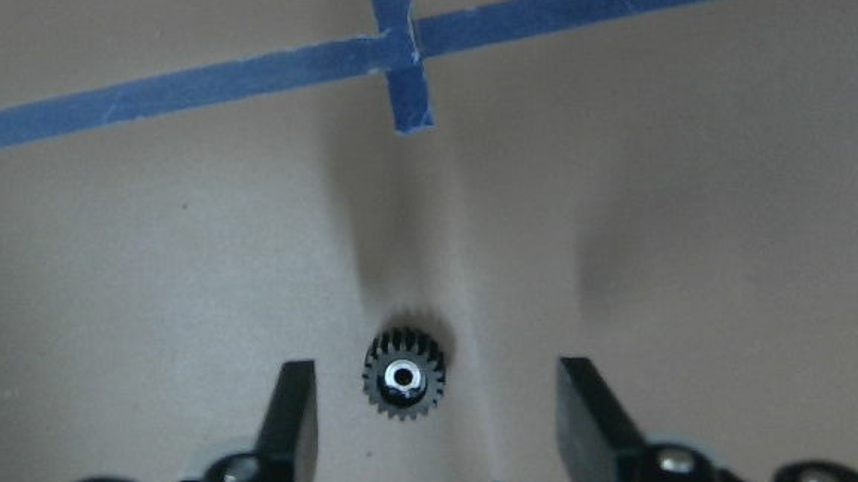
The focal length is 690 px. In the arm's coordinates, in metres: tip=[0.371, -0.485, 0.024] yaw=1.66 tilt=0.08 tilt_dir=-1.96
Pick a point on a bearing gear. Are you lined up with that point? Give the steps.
Bearing gear: at (402, 378)
Going straight down, the gripper lands at: (434, 362)
Error right in the image ≈ -0.009 m
Error up in the image ≈ -0.005 m
Image right, in the arm's axes = (cos(yaw), sin(yaw)) = (cos(1.66), sin(1.66)) = (-0.089, 0.996)
Image up, in the arm's axes = (-sin(yaw), cos(yaw)) = (-0.996, -0.089)
Move = error right × image right + error up × image up = -0.009 × (-0.089, 0.996) + (-0.005) × (-0.996, -0.089) = (0.006, -0.009) m
Goal = tip + move = (0.371, -0.485) + (0.006, -0.009) = (0.377, -0.494) m
Distance to move = √(0.006² + (-0.009)²) = 0.011 m
Lined up (within 0.02 m)? 0.011 < 0.02, so yes
